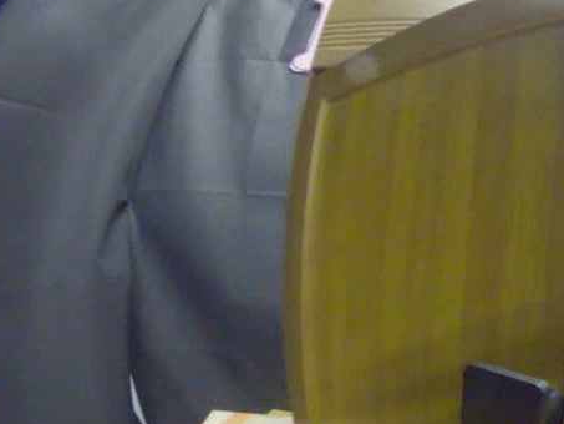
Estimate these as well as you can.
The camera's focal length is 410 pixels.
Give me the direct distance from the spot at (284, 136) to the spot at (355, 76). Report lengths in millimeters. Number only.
262
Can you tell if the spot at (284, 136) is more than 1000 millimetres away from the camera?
No.
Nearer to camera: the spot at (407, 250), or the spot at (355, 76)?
spot at (407, 250)
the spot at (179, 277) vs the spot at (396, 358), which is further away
spot at (179, 277)
